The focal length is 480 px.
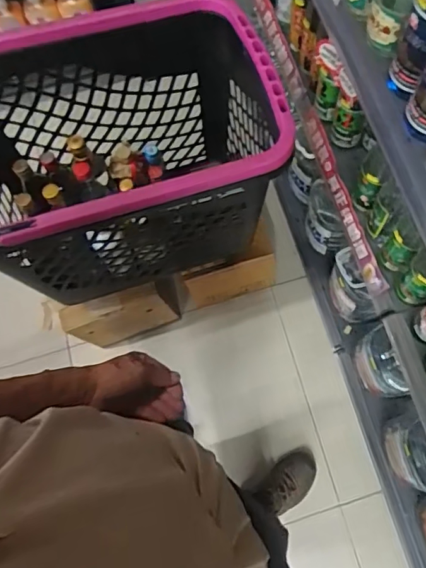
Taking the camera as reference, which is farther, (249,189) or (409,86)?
(249,189)

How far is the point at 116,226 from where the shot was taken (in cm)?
79.8

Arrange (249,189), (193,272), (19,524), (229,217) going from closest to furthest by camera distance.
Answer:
(19,524) < (249,189) < (229,217) < (193,272)

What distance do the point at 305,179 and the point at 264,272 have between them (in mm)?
262

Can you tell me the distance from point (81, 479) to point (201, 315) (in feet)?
3.552

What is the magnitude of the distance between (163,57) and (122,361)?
1.976 feet

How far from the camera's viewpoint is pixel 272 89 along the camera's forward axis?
2.408 feet

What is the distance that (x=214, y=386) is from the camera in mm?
1386

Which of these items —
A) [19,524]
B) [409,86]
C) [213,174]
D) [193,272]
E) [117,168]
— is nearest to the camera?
[19,524]

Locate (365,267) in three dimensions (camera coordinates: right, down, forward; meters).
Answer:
(0.292, -0.033, 0.878)

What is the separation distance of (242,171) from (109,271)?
1.349ft

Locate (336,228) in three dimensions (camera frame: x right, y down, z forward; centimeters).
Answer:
(28.8, -13.1, 106.8)

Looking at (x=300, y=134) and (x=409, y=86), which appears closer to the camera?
(x=409, y=86)

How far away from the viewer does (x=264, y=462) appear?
4.212 feet

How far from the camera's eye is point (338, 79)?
80.4cm

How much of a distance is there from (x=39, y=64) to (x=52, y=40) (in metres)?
0.055

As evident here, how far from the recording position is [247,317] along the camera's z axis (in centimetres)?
141.8

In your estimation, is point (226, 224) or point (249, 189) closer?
point (249, 189)

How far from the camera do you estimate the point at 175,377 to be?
639 mm

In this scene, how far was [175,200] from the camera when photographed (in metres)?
0.703

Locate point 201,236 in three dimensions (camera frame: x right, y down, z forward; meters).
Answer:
(-0.020, -0.097, 0.953)

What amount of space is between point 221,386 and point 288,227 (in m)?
0.488

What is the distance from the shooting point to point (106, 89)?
93.3 centimetres
